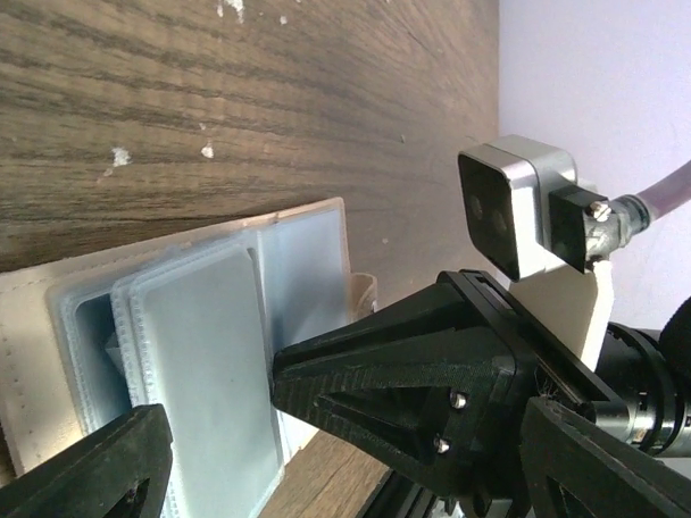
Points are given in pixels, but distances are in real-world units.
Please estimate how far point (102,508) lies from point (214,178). 103 millimetres
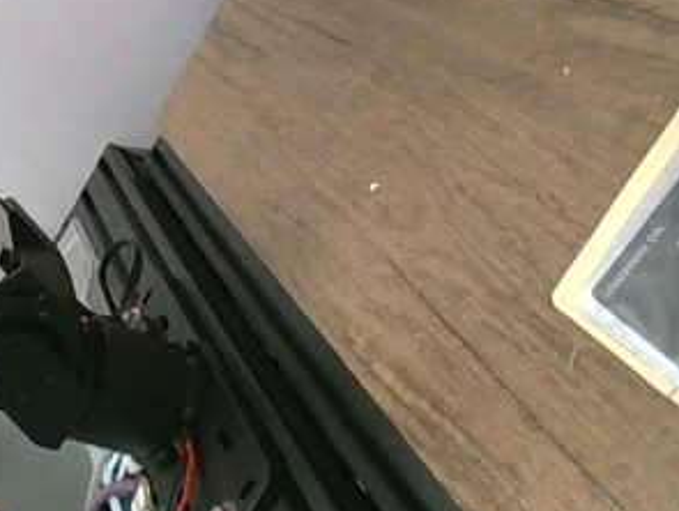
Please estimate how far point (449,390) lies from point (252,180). 216 millimetres
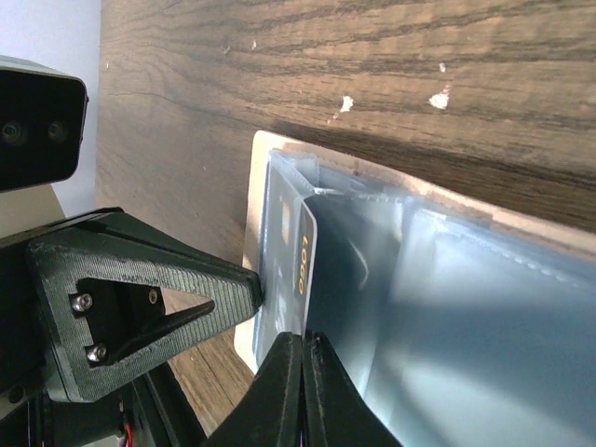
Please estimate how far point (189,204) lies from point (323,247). 149 millimetres
